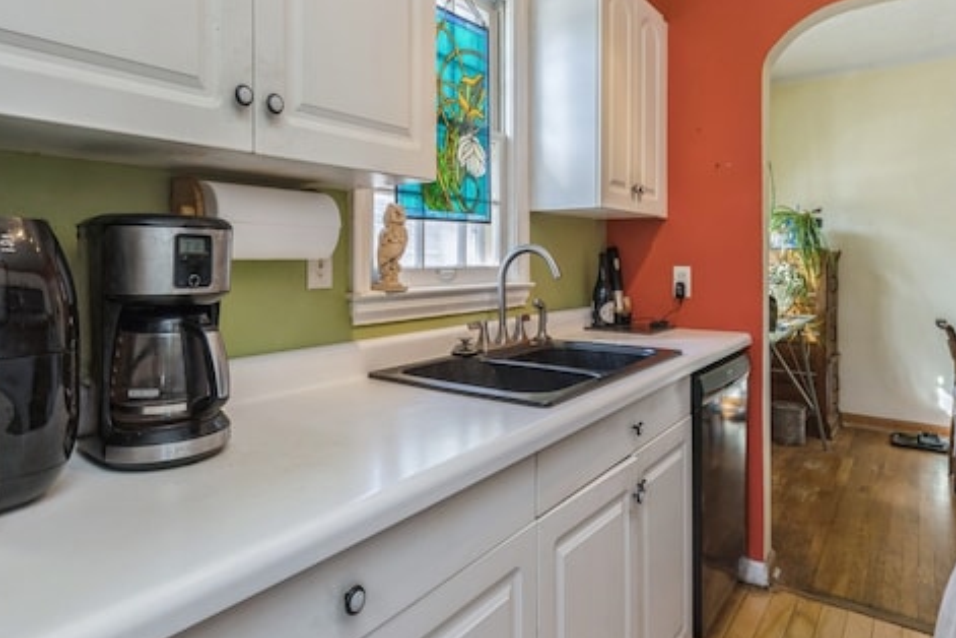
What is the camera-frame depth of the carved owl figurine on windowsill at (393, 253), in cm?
157.7
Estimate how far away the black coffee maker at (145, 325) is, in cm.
85.1
